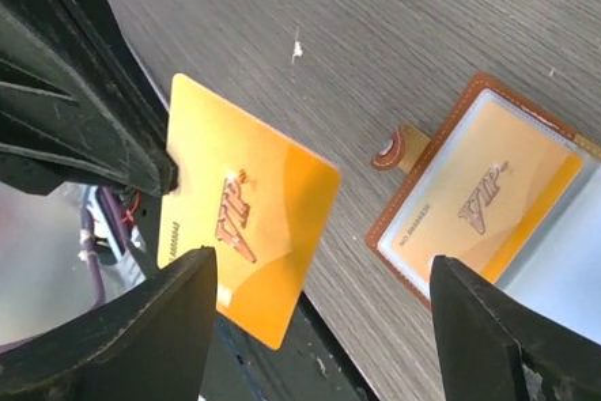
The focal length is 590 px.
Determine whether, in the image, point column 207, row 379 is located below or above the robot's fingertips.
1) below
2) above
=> 1
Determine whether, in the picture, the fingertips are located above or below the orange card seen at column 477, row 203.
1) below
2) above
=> 1
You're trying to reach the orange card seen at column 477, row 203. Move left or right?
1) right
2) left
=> 1
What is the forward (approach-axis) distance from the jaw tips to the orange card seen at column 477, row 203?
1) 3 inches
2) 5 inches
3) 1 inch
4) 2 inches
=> 1
